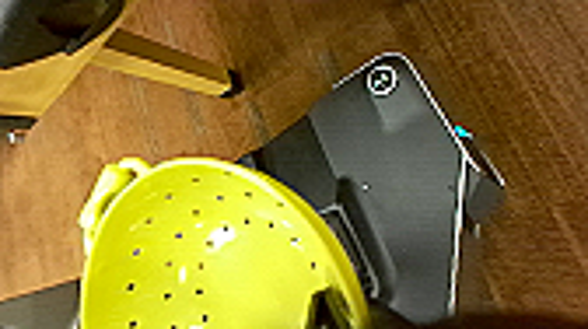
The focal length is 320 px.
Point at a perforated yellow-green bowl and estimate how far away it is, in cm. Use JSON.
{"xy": [215, 250], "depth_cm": 16.7}
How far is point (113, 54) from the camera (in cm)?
76.3
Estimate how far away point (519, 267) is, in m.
0.700
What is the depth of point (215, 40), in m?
1.230
